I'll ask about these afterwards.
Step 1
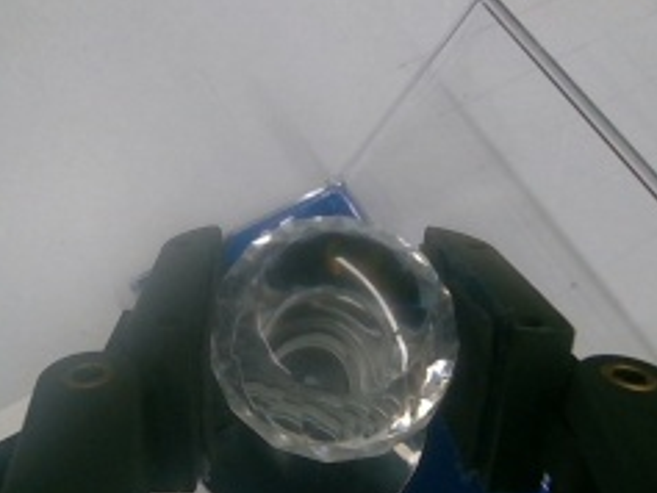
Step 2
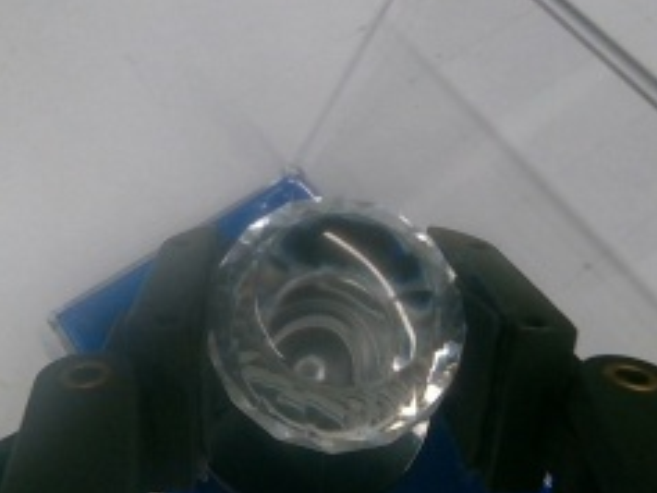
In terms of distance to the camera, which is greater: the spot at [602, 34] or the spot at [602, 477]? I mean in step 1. the spot at [602, 34]
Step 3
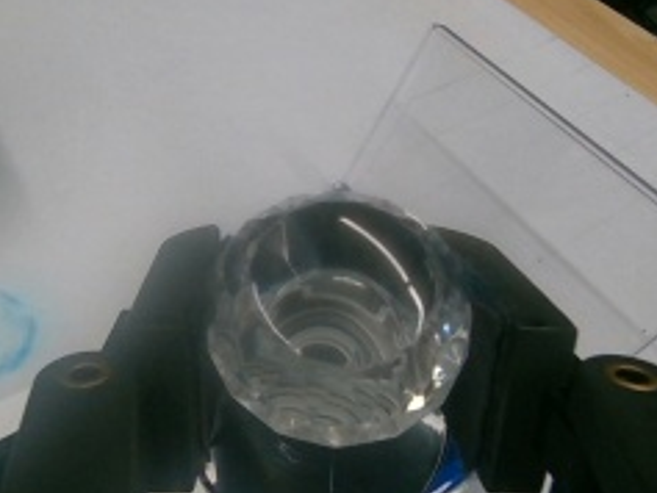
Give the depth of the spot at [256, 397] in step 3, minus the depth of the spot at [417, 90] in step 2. -14.7 cm
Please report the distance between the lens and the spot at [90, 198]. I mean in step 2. around 19.2 cm
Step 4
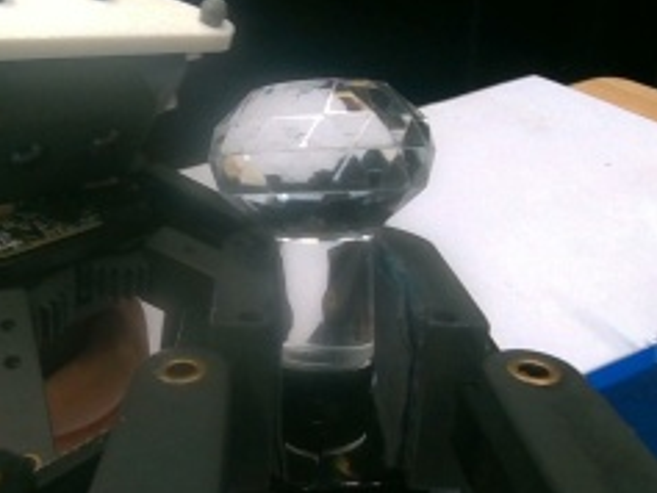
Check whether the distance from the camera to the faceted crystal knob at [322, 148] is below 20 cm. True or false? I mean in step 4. true
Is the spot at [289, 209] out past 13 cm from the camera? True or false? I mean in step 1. true
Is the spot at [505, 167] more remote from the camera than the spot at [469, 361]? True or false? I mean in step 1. true
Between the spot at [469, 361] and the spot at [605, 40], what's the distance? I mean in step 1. around 26.9 cm
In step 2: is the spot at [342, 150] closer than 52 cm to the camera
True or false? true
